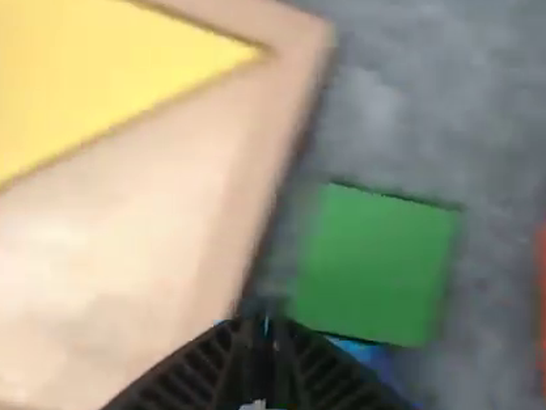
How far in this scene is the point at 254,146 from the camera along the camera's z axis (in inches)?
5.46

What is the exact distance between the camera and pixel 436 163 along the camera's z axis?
15.1 centimetres

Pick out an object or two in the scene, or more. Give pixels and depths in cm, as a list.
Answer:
- green square (376, 265): 14.3 cm

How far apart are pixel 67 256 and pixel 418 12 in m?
0.103

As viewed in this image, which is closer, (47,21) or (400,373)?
(47,21)

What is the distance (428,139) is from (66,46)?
8.8 cm

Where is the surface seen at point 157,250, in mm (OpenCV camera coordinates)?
(-27, 11, 142)

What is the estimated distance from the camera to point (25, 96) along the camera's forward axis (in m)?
0.136

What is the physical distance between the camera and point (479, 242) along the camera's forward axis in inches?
6.03

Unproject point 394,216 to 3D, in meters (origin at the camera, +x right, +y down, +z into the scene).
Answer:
(0.029, 0.003, 0.143)

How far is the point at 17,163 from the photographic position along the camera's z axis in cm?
13.7

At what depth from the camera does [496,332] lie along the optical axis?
15.5 cm

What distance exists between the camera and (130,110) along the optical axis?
0.137m

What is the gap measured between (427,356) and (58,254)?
0.097 m

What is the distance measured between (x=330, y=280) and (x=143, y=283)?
0.045m

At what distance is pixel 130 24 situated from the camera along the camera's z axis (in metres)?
0.136
